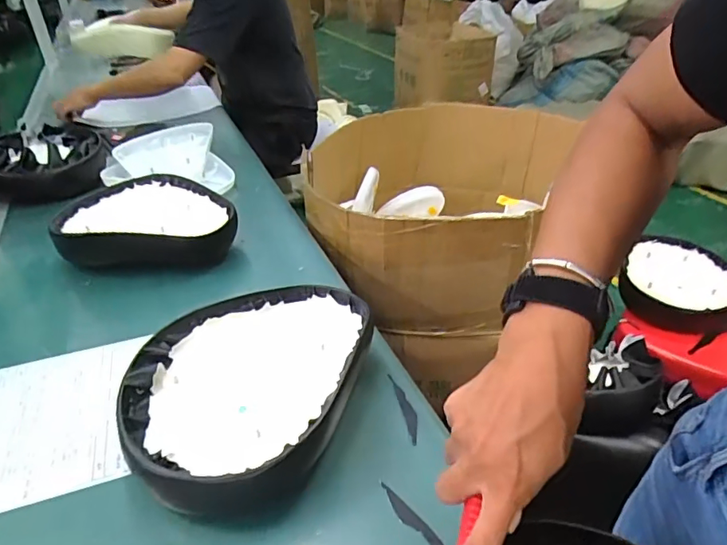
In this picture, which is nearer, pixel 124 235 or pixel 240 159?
pixel 124 235

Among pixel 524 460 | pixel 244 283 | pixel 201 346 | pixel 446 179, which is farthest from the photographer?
pixel 446 179

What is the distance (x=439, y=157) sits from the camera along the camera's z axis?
59.36 inches

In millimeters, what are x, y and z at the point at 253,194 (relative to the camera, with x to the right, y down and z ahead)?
(-220, -158, 1024)

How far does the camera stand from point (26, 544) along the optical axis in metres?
0.445

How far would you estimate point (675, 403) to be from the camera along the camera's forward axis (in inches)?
35.01

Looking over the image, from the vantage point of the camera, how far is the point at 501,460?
0.979ft

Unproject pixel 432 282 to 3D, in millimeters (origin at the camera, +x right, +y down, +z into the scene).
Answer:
(116, 17, 860)

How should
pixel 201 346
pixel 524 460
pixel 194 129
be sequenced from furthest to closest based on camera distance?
pixel 194 129 > pixel 201 346 > pixel 524 460

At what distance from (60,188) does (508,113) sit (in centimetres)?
115.8

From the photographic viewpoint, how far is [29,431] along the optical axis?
0.543 meters

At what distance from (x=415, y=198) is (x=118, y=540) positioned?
1.050 metres

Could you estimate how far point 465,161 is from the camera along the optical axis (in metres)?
1.551

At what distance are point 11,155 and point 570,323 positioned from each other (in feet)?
3.783

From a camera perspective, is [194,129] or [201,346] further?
[194,129]

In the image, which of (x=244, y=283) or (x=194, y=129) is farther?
(x=194, y=129)

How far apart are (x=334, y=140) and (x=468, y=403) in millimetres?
982

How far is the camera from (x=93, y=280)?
78.4 centimetres

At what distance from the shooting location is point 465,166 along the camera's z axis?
61.73 inches

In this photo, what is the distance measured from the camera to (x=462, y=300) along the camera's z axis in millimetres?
883

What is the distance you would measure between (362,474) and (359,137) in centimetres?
94.9

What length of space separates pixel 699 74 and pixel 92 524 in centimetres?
56.7

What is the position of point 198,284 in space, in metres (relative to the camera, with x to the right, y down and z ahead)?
(-0.259, 0.018, 0.799)
